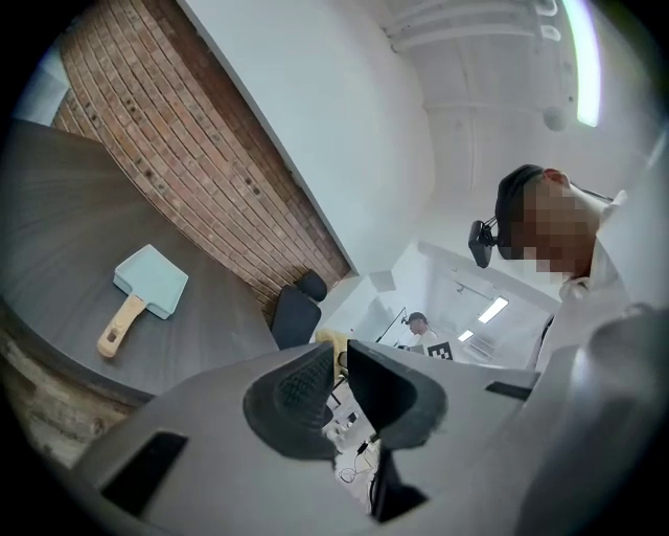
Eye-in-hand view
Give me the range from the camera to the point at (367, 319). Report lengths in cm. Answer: 183.7 cm
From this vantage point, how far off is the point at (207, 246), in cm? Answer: 72.2 cm
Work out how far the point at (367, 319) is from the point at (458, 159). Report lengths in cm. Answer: 223.2 cm
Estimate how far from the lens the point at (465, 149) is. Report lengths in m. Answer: 1.224 m
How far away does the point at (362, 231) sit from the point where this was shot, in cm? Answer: 126.0 cm
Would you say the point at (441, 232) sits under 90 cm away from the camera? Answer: No
